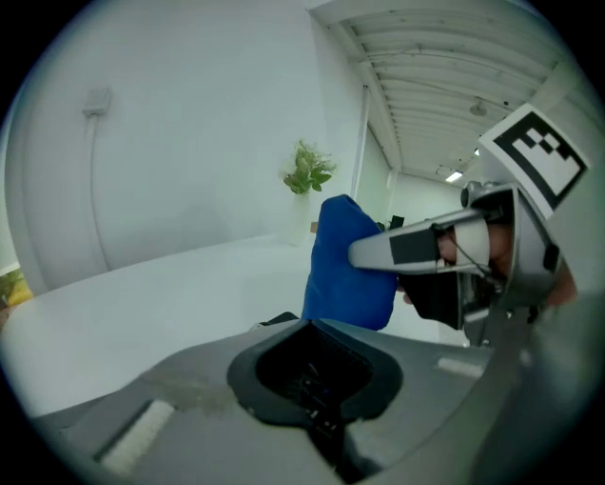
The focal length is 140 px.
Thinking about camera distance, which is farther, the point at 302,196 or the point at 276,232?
the point at 276,232

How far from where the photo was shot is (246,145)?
55.4 centimetres

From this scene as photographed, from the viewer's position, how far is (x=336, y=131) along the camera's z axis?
102.4cm

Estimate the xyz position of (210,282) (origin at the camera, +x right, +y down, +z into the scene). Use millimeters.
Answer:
(-180, 77, 249)

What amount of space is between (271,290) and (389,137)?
358.4cm

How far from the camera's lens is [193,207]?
47.3cm

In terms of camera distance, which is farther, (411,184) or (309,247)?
(411,184)

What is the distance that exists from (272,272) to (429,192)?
535.9 cm

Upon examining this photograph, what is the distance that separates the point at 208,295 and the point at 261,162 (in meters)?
0.64

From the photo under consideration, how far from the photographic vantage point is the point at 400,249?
8.5 cm

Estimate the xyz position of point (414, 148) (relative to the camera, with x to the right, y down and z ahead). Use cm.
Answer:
(266.6, -230.0, 255.9)

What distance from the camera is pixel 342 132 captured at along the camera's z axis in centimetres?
110.2

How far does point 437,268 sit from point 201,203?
664mm

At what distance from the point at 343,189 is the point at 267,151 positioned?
3.136 feet

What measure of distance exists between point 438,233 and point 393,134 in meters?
3.64

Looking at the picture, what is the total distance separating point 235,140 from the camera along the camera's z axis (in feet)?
1.68

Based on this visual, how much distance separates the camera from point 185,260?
311mm

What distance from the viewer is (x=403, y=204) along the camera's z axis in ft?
13.00

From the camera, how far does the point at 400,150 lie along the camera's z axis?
2920 millimetres

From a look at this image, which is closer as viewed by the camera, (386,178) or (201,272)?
(201,272)

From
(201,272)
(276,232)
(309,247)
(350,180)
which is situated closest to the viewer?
(201,272)

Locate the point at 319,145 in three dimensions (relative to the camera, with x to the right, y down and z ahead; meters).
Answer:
(0.115, -0.697, 0.915)

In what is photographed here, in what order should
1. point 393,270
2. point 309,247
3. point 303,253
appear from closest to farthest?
point 393,270
point 303,253
point 309,247
